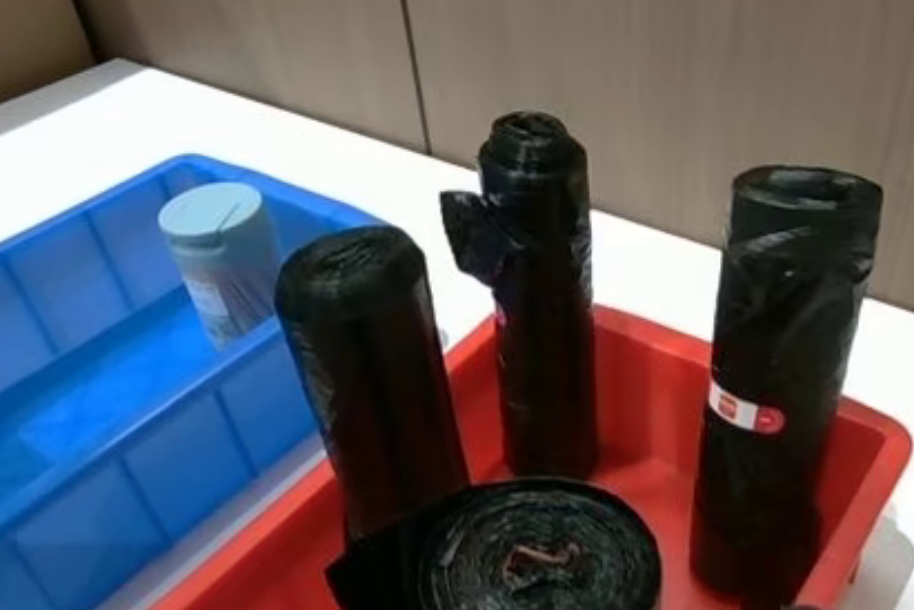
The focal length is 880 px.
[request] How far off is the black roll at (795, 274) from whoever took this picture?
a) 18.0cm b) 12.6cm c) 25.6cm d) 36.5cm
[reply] c
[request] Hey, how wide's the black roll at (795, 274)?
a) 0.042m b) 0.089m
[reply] a
